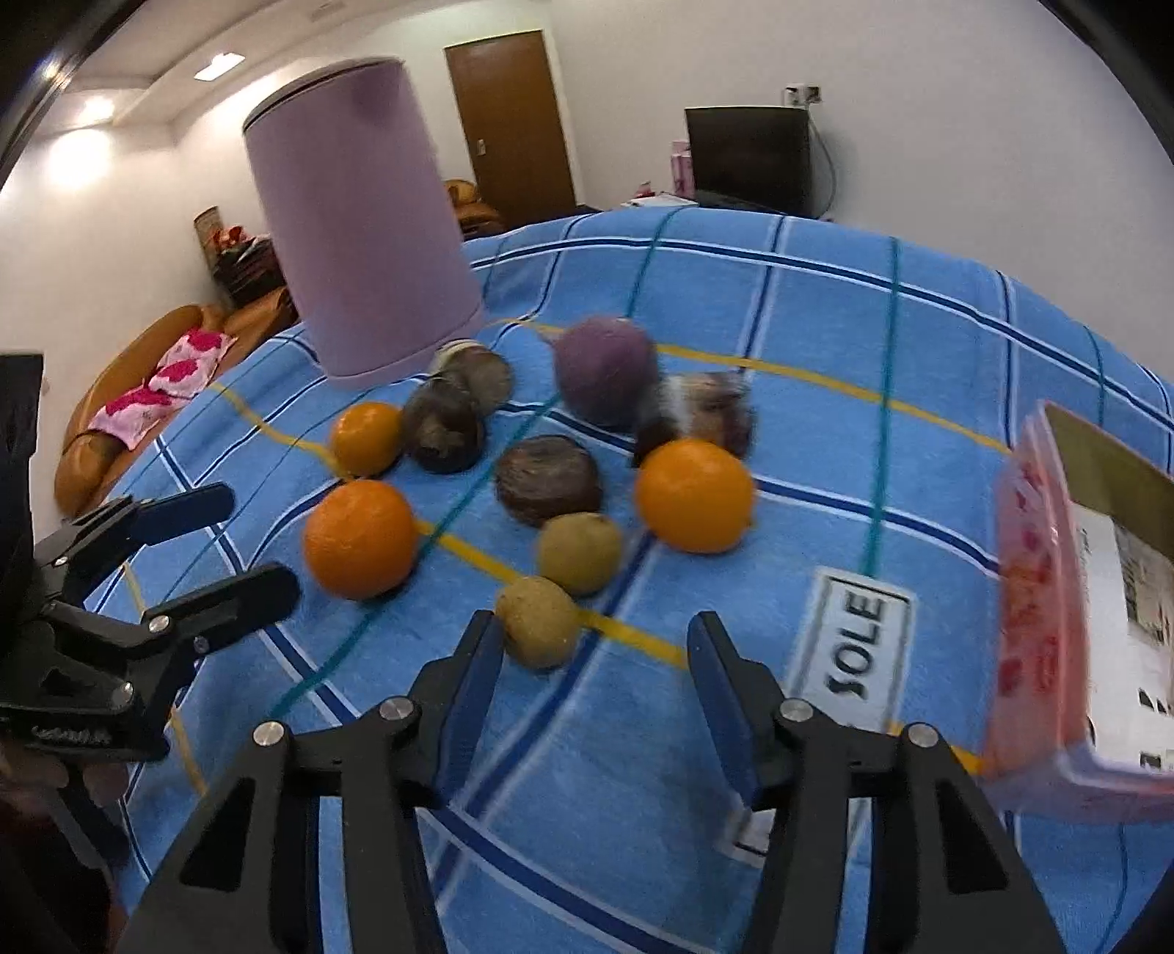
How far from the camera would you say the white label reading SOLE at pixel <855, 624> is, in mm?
About 121 millimetres.
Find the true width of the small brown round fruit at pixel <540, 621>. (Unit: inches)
About 1 inch.
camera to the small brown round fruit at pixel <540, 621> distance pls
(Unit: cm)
About 12 centimetres.
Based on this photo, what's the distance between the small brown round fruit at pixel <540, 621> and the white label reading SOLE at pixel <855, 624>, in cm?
About 10 centimetres.
